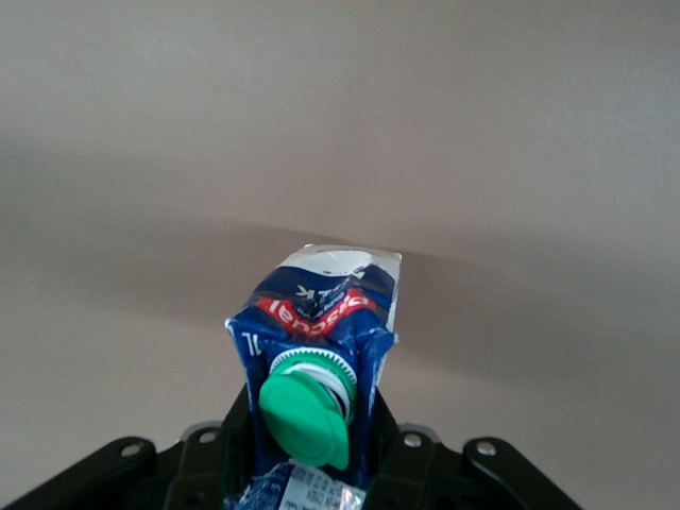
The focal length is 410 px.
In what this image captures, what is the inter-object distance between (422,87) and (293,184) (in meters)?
0.132

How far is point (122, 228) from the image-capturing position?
384mm

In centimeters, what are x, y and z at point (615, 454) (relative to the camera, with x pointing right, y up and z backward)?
(27.4, -19.9, -40.9)

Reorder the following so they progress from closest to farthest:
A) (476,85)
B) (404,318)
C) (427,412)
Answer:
(476,85)
(404,318)
(427,412)

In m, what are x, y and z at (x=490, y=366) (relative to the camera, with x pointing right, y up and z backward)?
(0.142, -0.105, -0.393)

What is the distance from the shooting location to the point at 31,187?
379 millimetres

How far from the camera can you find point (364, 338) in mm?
146

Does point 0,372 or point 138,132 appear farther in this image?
point 0,372

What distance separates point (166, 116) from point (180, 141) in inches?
0.93

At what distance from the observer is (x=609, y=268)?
1.172ft

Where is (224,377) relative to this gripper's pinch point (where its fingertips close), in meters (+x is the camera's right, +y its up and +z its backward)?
(-0.110, -0.065, -0.257)

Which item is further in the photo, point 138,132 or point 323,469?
point 138,132

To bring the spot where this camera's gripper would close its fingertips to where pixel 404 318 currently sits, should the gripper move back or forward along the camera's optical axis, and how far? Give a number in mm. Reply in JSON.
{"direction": "forward", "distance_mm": 222}

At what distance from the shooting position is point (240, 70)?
0.336 meters

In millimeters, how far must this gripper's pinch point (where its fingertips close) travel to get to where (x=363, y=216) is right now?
222

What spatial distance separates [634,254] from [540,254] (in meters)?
0.080

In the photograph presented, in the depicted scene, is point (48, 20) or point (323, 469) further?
point (48, 20)

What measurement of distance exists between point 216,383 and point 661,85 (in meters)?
0.472

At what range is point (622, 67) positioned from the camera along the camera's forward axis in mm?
313

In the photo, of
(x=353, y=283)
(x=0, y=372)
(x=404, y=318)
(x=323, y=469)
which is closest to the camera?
(x=323, y=469)

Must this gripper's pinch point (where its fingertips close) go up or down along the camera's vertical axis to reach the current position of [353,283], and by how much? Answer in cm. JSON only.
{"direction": "up", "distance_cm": 4.8}

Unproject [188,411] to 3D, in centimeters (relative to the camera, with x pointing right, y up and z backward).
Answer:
(-16.5, -16.6, -43.7)

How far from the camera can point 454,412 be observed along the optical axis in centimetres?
41.1

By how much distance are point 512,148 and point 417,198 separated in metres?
0.087

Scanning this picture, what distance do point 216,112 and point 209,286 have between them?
159mm

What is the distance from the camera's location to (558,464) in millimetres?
418

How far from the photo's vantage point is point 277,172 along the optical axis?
0.357 m
